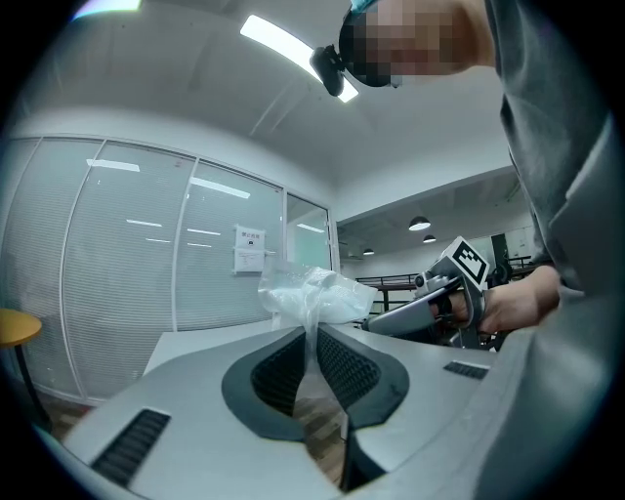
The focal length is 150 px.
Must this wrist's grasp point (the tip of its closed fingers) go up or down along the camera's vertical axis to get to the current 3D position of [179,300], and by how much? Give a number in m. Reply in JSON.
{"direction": "down", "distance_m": 0.367}

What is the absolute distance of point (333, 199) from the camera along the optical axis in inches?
104.16

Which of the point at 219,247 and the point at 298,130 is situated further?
the point at 298,130

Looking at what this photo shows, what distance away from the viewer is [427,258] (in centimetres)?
477.4

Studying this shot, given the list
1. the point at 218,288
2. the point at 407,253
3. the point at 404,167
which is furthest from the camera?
the point at 407,253

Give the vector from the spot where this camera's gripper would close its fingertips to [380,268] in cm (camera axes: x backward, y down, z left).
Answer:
(-554.6, 73.8, -277.7)

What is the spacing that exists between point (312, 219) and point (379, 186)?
116.6 cm

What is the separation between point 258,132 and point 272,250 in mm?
1742

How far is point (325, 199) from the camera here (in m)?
2.482

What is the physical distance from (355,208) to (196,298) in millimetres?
2389

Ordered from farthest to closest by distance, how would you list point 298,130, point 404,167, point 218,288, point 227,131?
point 298,130 > point 404,167 > point 227,131 > point 218,288

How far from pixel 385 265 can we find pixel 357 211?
415.2 cm

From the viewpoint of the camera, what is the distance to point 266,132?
1.820 m

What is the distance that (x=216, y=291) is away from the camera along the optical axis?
3.775 feet

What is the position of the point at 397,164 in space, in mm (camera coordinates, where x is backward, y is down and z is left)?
(-1853, -1272, -1292)

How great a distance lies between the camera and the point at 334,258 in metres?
2.382

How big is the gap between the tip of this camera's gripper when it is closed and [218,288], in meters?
1.393

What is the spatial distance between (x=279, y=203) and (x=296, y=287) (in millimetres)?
1853

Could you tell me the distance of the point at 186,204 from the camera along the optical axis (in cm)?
106.5

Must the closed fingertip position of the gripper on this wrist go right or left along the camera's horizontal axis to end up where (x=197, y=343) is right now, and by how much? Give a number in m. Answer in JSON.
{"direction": "left", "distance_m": 0.758}

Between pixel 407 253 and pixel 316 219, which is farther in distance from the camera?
pixel 407 253

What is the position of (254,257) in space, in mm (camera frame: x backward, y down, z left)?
(-1455, 89, 596)

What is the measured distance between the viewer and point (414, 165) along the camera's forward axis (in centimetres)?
166.6

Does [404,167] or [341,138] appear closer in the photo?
[404,167]

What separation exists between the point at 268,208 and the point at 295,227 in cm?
45.5

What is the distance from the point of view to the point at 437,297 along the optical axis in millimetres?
134

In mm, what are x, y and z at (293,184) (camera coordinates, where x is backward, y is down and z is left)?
(-2028, -944, 272)
